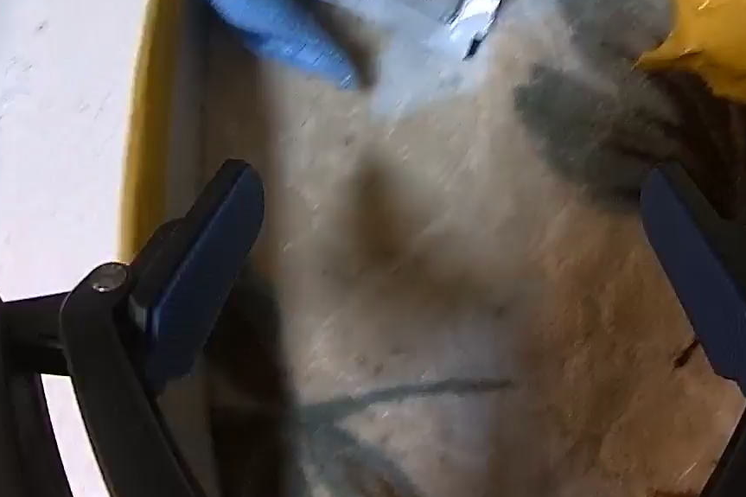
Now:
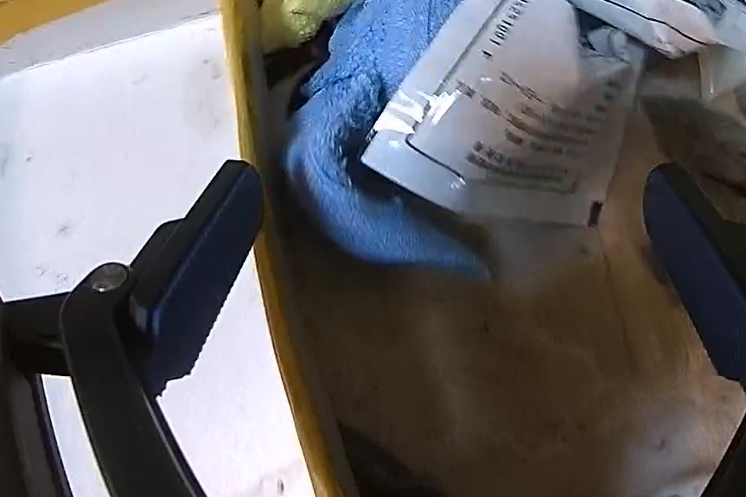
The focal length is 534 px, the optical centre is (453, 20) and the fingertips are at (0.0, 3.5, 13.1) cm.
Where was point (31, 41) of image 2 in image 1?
out of view
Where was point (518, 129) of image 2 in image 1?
out of view
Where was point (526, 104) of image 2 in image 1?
out of view
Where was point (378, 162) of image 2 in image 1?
out of view
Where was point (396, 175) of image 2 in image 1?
out of view
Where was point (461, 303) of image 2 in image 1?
[334, 110]
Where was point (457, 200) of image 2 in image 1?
out of view
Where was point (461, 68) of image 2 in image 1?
out of view
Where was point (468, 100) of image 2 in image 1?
out of view
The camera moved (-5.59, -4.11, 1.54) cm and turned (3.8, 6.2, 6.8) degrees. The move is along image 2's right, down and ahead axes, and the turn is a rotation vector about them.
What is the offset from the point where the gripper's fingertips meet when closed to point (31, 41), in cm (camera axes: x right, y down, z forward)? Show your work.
Match in image 1: out of view, so can't triangulate
Depth by eye ≈ 17.7 cm
Right of the camera ≈ -18.2 cm
Down from the camera ≈ 0.9 cm
From the fingertips = (right, down, depth) − fingertips = (-18.2, 0.9, 17.7) − (0.0, 3.5, 13.1) = (-18.2, -2.6, 4.6) cm
If I closed now, would that point be between the fingertips? no
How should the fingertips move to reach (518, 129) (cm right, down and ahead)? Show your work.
Match in image 1: out of view, so can't triangulate
Depth by eye ≈ 12.9 cm
Right of the camera = (x − centre x) × depth ÷ focal length = (518 − 453) × 12.9 ÷ 534 = 1.6 cm
Down from the camera = (y − centre y) × depth ÷ focal length = (129 − 20) × 12.9 ÷ 534 = 2.6 cm
From the fingertips = (right, down, depth) − fingertips = (1.6, 2.6, 12.9) − (0.0, 3.5, 13.1) = (1.6, -0.9, -0.2) cm
If I closed now, would that point be between the fingertips? yes
